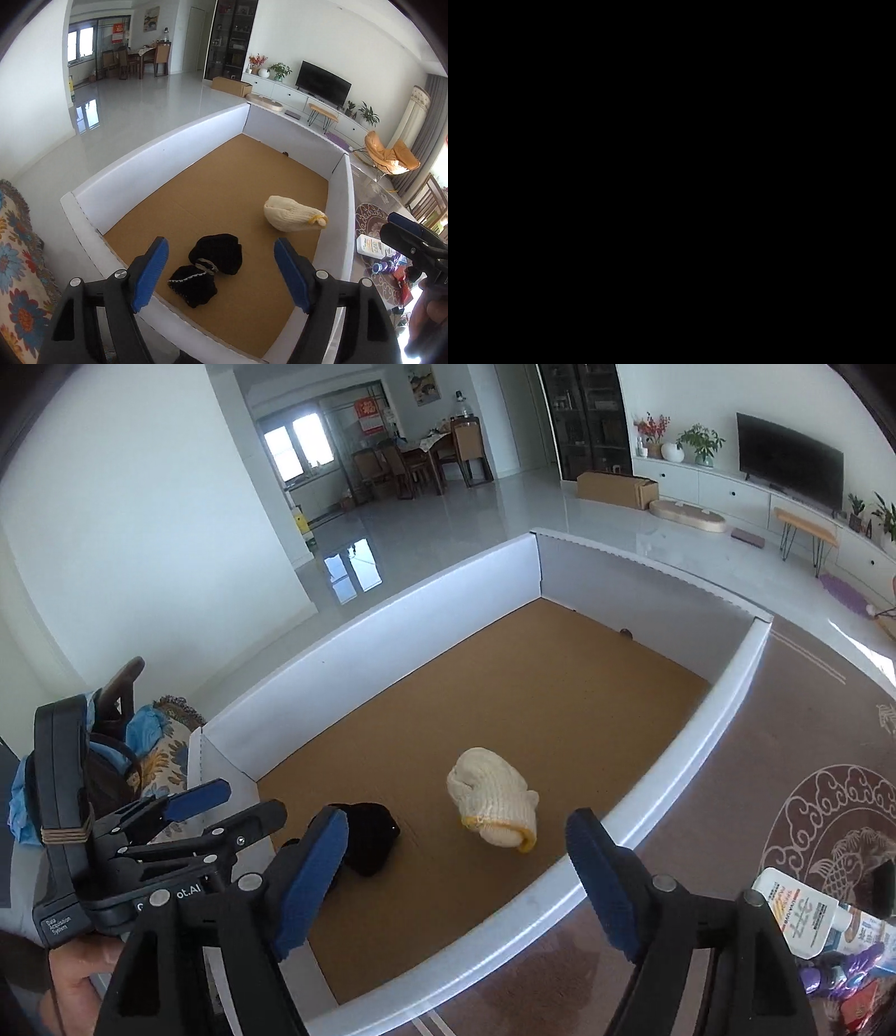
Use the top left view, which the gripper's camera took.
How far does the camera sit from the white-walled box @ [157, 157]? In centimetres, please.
24 centimetres
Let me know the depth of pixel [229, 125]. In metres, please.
0.38 metres
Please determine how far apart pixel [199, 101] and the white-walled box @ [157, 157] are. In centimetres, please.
220 centimetres
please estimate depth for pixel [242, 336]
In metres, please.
0.15 metres
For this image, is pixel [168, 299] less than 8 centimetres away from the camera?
Nope
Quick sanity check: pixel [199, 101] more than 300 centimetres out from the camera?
Nope
